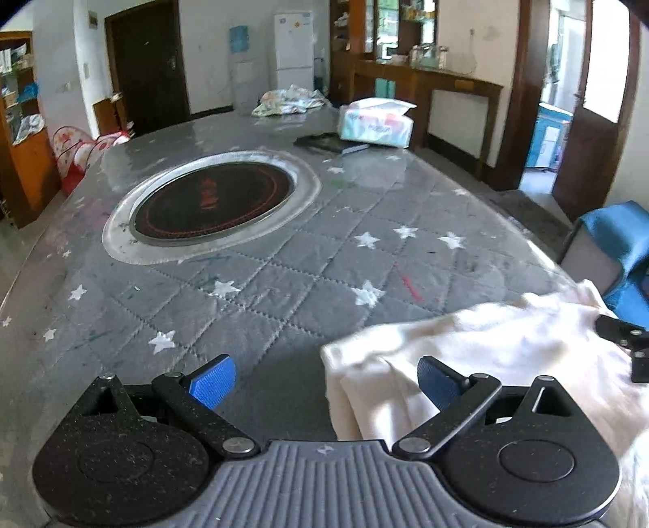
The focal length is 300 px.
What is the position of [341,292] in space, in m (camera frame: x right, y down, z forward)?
(0.012, 0.006, 0.245)

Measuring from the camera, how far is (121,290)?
24.9cm

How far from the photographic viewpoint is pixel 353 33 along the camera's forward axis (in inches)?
113.63

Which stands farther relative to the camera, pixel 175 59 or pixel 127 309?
pixel 175 59

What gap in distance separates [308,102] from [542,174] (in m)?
2.662

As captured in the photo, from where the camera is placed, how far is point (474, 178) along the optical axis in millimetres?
2006

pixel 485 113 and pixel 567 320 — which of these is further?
pixel 485 113

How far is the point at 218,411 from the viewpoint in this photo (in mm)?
170

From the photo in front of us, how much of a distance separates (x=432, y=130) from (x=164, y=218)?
102.69 inches

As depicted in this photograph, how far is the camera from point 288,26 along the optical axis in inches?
105.12

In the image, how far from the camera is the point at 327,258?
27.6 centimetres

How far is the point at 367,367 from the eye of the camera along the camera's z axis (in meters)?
0.159

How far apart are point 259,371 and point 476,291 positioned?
0.192m

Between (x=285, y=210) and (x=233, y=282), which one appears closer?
(x=233, y=282)

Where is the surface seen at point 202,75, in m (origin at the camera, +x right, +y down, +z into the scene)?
(-1.684, -2.827, 3.090)

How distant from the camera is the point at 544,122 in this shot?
1.842 meters

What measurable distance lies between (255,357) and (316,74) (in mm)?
4310

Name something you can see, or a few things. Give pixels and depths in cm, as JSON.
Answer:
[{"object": "grey star-printed quilted table", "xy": [284, 275], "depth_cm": 25.9}, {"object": "white cloth garment", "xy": [467, 348], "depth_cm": 16.7}, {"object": "round black inset cooktop", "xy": [210, 199], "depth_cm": 38.0}]
